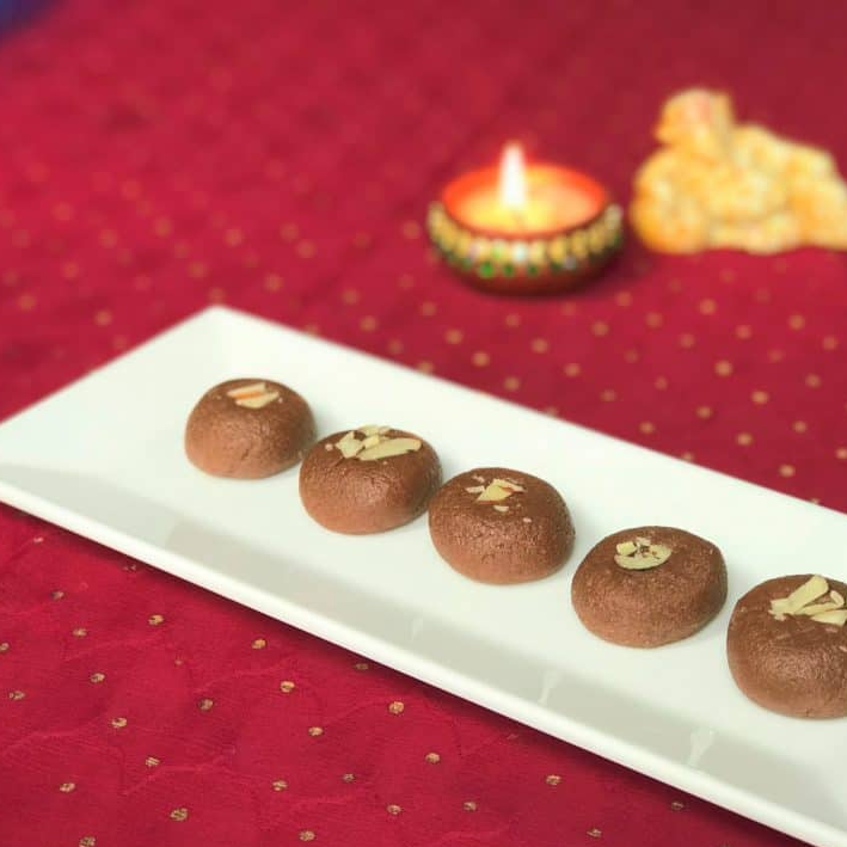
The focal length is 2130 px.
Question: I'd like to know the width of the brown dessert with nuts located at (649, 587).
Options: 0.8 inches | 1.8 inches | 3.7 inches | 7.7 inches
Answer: 1.8 inches

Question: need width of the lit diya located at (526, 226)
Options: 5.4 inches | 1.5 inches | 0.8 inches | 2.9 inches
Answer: 2.9 inches

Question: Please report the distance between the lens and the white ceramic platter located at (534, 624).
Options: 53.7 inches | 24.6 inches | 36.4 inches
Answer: 24.6 inches

